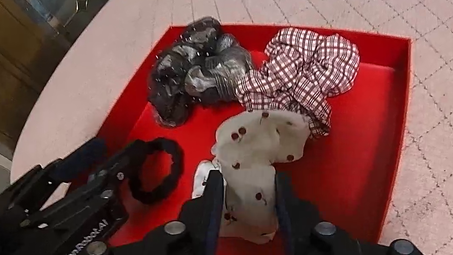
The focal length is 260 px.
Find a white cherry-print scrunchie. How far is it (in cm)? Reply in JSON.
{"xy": [255, 152], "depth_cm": 12.7}
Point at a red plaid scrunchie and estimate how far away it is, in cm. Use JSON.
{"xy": [302, 71], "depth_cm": 17.4}
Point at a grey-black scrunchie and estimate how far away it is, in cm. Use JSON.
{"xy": [191, 71], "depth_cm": 18.6}
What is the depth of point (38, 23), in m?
0.66
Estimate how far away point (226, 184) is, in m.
0.12
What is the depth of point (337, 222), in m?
0.14
